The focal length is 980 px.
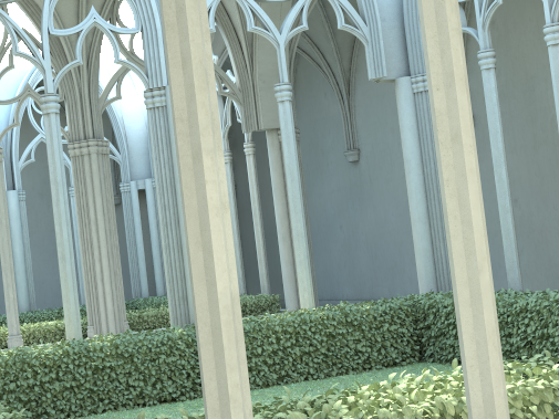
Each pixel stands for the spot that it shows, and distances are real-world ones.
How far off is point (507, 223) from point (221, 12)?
25.6ft

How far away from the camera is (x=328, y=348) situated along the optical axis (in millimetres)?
12688

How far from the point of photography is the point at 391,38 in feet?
48.2

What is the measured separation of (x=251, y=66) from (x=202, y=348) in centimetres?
1488

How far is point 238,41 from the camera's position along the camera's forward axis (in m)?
18.6

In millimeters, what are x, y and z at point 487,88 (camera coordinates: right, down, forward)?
(2704, -1579, 13229)

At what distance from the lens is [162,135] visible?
42.4ft

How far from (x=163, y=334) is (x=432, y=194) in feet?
15.4

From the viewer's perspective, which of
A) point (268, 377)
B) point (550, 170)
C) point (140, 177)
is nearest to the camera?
point (268, 377)

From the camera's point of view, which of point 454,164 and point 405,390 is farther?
point 405,390

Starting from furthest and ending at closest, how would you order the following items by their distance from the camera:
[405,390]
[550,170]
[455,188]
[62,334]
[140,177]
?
[140,177] → [550,170] → [62,334] → [405,390] → [455,188]

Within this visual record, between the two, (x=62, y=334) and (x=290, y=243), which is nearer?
(x=62, y=334)

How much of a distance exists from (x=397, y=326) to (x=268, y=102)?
22.5 feet

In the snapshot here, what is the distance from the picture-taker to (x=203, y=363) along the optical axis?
160 inches

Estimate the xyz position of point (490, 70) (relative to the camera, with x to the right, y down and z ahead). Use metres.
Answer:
(2.74, -1.82, 13.22)

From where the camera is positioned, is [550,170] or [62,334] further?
[550,170]

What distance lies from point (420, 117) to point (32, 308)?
13.8 metres

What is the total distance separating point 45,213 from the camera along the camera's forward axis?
29432 mm

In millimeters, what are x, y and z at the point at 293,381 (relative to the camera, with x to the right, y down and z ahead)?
(175, 2167, 12381)

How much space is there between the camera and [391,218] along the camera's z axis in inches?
929

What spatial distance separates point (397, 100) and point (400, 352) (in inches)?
152

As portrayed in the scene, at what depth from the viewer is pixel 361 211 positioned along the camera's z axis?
81.5 ft

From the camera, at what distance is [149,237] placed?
87.1 feet
